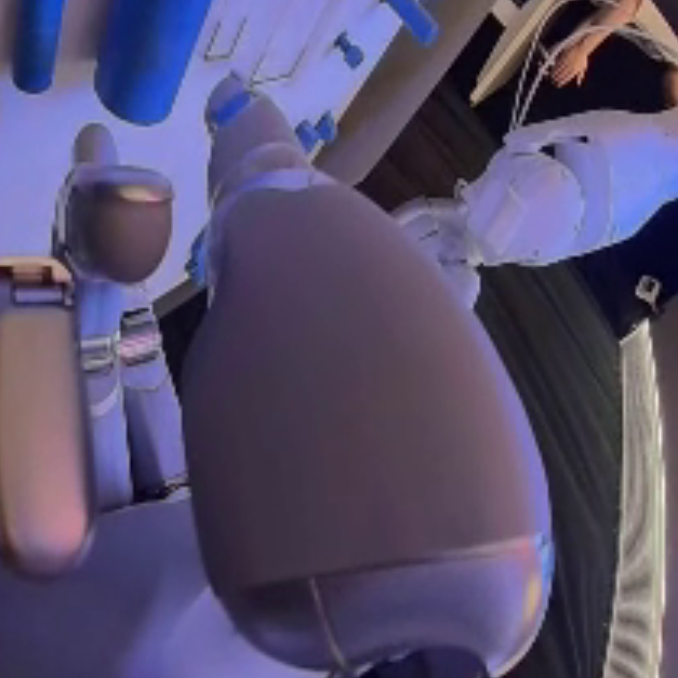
When you look at this photo, can you tell me which of the two, the spot at x=319, y=30 or the spot at x=520, y=283, is positioned farther away from the camera that took it?

spot at x=520, y=283

The spot at x=546, y=202 and the spot at x=14, y=60: which one is nearer to the camera?

spot at x=14, y=60

closer one? the spot at x=488, y=248 / the spot at x=137, y=17

spot at x=137, y=17

